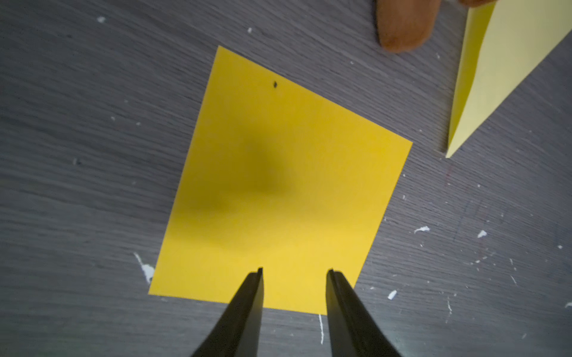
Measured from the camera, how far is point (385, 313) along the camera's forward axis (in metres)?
0.179

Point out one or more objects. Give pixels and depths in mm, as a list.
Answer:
- square paper (278, 186): 130 mm

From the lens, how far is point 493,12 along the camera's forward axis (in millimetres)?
134

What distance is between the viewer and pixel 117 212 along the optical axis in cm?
11.0

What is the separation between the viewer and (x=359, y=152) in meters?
0.140

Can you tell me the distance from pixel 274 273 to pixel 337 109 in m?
0.114

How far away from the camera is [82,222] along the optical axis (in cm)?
10.6

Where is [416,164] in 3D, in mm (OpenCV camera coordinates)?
(98, -5, 156)

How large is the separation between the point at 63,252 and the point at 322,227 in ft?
0.491

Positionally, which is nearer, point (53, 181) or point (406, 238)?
point (53, 181)

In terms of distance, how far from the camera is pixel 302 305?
0.503 ft

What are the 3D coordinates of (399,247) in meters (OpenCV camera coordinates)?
(0.091, 0.060, 0.168)

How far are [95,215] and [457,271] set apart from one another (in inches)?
11.34

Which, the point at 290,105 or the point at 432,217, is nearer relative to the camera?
the point at 290,105

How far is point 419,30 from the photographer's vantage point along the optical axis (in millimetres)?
121

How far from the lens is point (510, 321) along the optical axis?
0.236 metres

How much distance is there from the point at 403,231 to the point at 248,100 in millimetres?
154

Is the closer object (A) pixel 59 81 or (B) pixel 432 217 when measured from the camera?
(A) pixel 59 81
